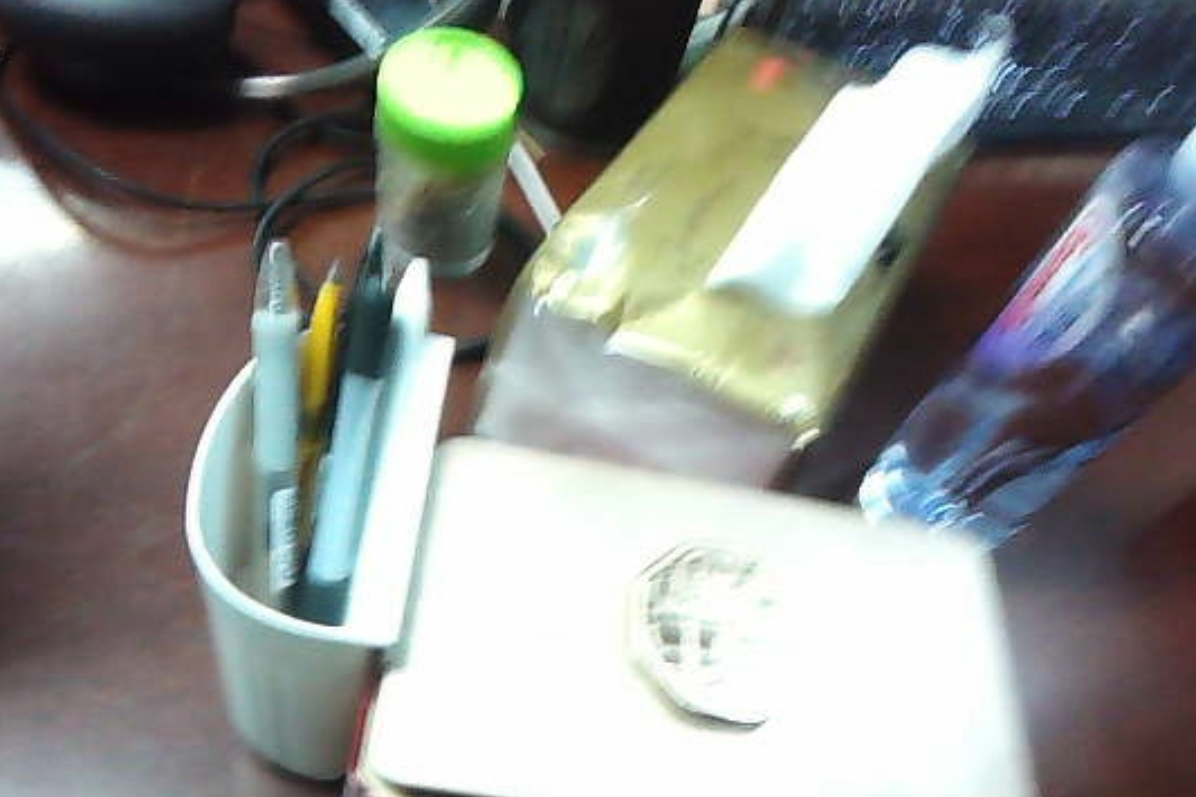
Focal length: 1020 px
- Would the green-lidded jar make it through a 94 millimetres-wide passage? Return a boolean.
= True
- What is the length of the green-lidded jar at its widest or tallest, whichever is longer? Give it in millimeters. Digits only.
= 91
